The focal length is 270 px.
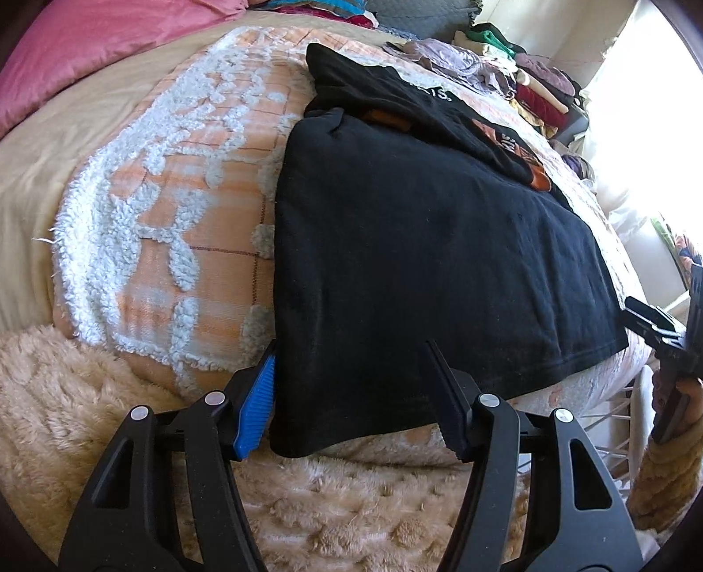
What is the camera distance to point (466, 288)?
147 millimetres

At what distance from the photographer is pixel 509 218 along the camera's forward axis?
0.608 ft

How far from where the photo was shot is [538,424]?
0.212 ft

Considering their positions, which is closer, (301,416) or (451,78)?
(301,416)

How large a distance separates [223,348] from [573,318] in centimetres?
27.1

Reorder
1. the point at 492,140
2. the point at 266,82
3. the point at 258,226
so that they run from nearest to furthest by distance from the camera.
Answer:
the point at 258,226 → the point at 266,82 → the point at 492,140

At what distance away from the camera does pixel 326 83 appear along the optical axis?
0.707 feet

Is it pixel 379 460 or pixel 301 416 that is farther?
pixel 379 460

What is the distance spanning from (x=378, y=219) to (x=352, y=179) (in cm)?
2.5

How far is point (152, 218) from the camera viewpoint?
11.2cm

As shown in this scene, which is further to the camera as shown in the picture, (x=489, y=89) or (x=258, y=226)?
(x=489, y=89)

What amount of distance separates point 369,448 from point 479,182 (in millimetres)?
202

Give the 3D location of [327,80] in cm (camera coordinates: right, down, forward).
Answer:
(-2.4, -20.5, 21.5)

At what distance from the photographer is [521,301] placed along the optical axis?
0.163 metres

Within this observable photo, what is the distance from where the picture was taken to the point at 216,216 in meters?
0.125

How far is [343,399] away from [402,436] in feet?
0.193

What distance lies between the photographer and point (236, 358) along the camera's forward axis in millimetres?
112

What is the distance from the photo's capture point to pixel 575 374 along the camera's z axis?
0.600 ft

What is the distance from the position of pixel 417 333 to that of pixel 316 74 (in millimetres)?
272

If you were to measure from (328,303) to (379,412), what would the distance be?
0.182ft

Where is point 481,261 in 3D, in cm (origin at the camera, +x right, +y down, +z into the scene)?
(8.2, -1.5, 15.8)

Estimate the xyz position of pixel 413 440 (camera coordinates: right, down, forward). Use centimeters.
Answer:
(3.7, 9.3, 14.3)

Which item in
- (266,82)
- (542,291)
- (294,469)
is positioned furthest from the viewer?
(266,82)
